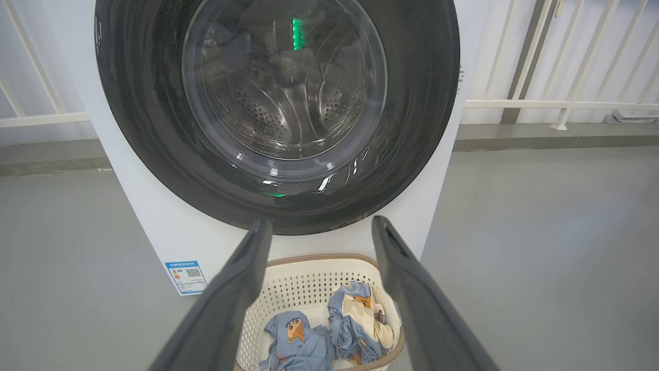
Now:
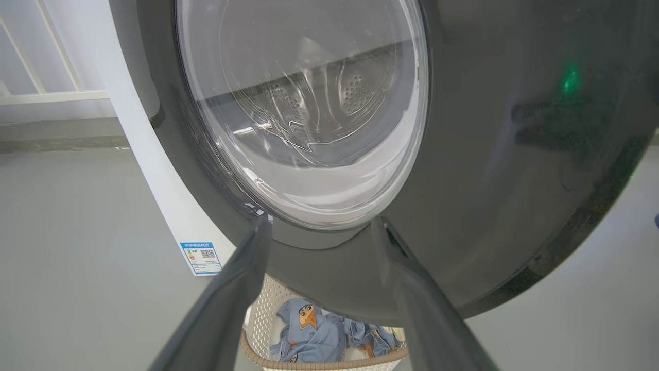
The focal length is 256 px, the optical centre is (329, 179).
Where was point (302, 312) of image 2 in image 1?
[290, 326]
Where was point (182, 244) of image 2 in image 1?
[167, 264]
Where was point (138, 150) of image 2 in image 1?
[120, 171]
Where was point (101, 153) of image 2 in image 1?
[82, 175]
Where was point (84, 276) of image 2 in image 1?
[66, 302]
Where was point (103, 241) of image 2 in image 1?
[85, 265]
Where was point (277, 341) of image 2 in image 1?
[265, 357]
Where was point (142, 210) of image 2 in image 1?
[125, 232]
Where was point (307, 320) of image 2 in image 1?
[294, 334]
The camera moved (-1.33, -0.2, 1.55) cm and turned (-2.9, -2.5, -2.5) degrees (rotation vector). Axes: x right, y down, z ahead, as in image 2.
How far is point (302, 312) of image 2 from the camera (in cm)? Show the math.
In image 1: (290, 326)
Lens distortion: small
Without the rotation = (290, 326) rotated by (2.9, 2.5, 2.5) degrees = (296, 307)
Parallax in x = 296 − 302 = -6 px, too small to triangulate
Depth by eye ≈ 47.1 cm
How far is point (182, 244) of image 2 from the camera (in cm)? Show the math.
In image 1: (167, 264)
Lens distortion: small
Without the rotation = (167, 264) rotated by (2.9, 2.5, 2.5) degrees = (181, 241)
Parallax in y = 241 − 244 = -3 px, too small to triangulate
Depth by eye ≈ 52.2 cm
